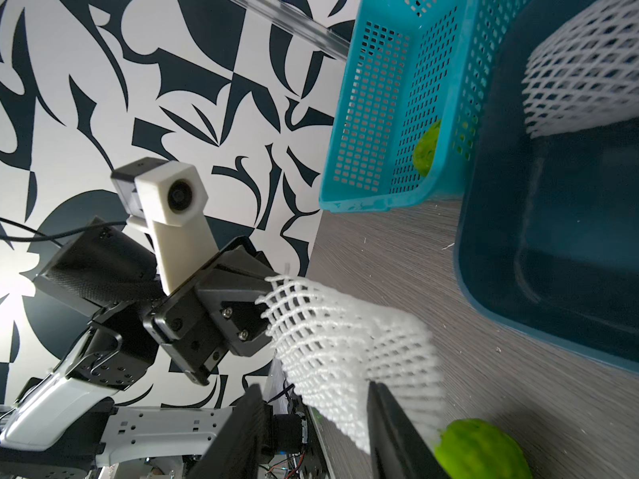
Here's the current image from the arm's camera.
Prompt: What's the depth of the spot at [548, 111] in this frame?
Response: 0.208 m.

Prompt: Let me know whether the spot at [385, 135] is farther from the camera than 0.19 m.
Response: yes

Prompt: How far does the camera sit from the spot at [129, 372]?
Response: Somewhere near 0.267 m.

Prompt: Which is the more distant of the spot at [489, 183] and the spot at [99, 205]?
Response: The spot at [99, 205] is the farther one.

